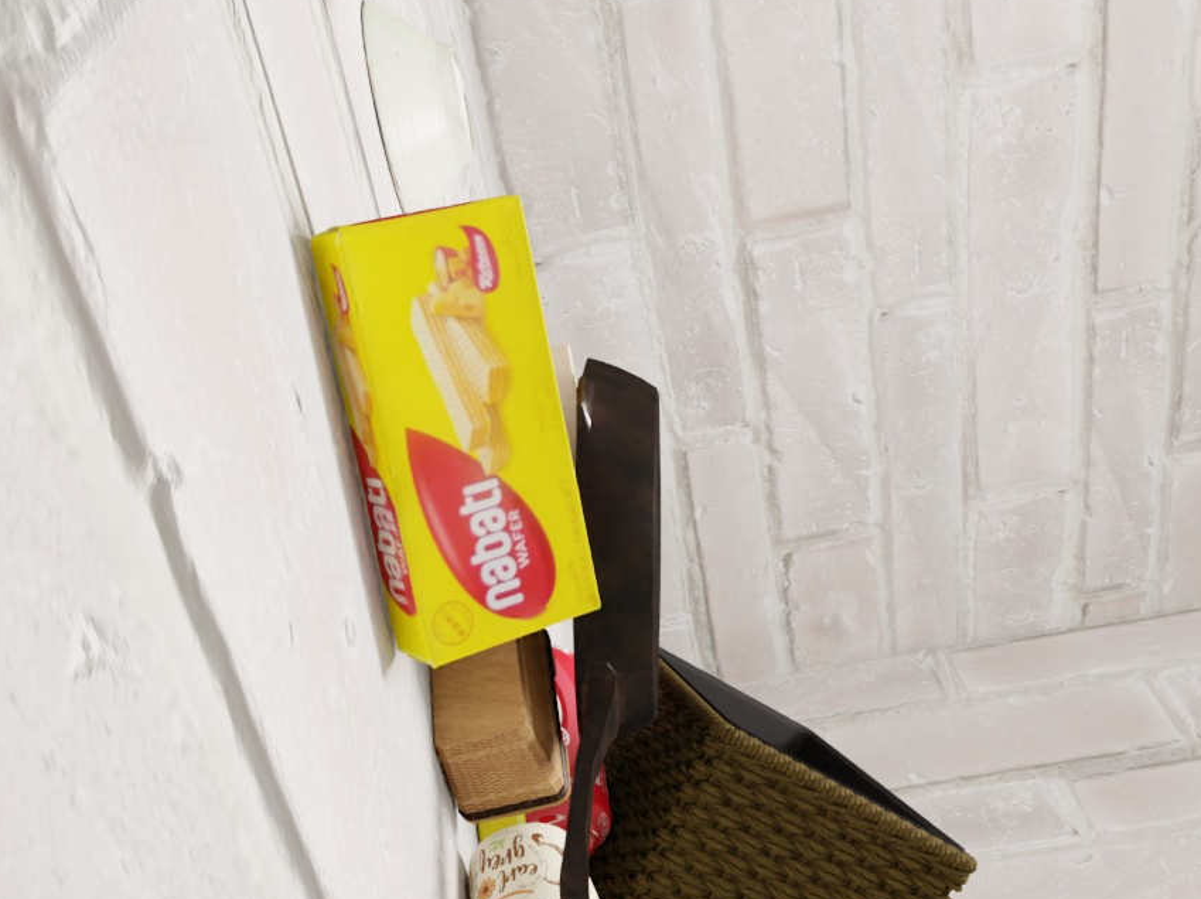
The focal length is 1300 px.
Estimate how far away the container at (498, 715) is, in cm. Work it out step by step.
Edge pixels: (486, 650), (508, 815)
True span ~ 9.1 cm
Apparent span = sqrt((508 - 486)**2 + (815 - 650)**2) = 166 px
Distance from the camera = focal length * true span / apparent span = 1300 * 9.1 / 166 = 71.3 cm
